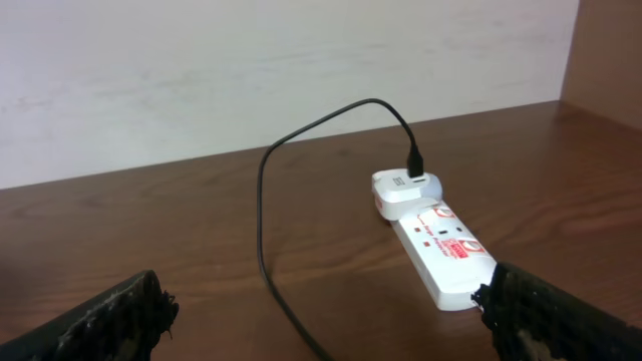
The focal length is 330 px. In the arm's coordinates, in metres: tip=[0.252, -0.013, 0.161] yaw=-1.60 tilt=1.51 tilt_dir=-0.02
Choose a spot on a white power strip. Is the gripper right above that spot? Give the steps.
White power strip: at (453, 262)
Where the gripper would land: below the picture
Error right in the picture ~ 0.103 m
Error up in the picture ~ 0.153 m
Picture right, in the arm's axes = (cos(yaw), sin(yaw)) = (cos(-1.60), sin(-1.60)) = (-0.029, -1.000)
Picture up, in the arm's axes = (-sin(yaw), cos(yaw)) = (1.000, -0.029)
Move = error right * picture right + error up * picture up = 0.103 * (-0.029, -1.000) + 0.153 * (1.000, -0.029) = (0.150, -0.107) m
New position = tip + move = (0.252, -0.013) + (0.150, -0.107) = (0.402, -0.120) m
Length of the move = sqrt(0.150**2 + (-0.107)**2) = 0.184 m
Lined up (within 0.02 m)? 0.184 >= 0.02, so no
